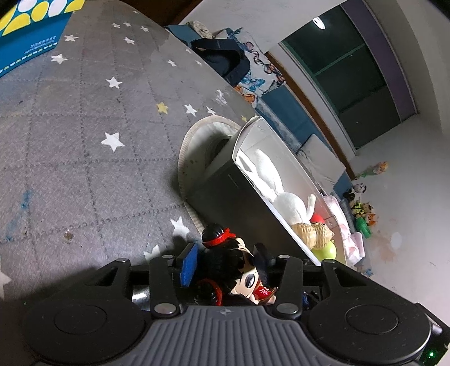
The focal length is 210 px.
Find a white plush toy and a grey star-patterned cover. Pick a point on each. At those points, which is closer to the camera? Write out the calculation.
White plush toy: at (291, 207), depth: about 28.7 cm
Grey star-patterned cover: at (117, 201), depth: about 14.8 cm
Depths: 14.8 < 28.7
Answer: grey star-patterned cover
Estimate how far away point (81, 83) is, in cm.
15.8
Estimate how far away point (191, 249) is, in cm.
12.4
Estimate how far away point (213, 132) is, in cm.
31.0
